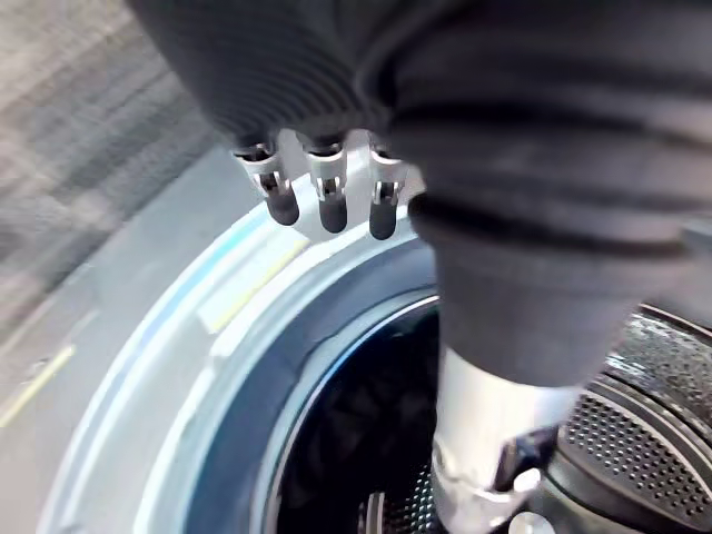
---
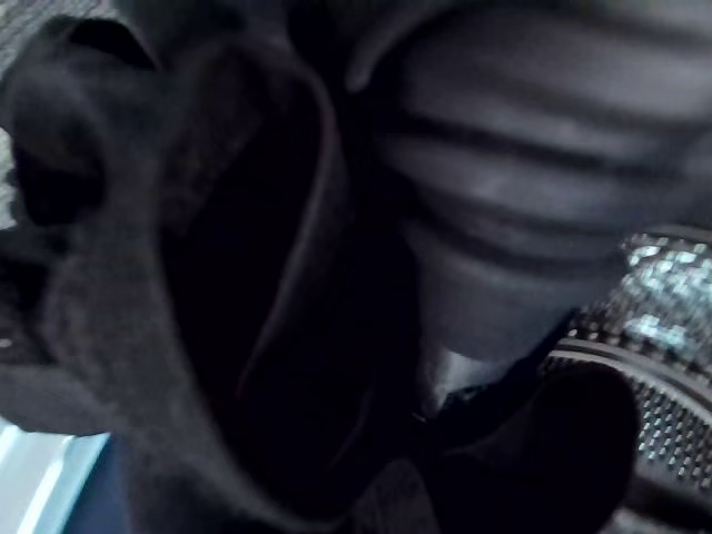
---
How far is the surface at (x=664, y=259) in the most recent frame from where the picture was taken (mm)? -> 310 millimetres.
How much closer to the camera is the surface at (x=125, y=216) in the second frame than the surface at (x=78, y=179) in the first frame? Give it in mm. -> 278 millimetres.
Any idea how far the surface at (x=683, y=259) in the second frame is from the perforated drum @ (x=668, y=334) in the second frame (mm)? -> 86 millimetres.
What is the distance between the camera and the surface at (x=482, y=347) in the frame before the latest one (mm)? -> 67 millimetres.
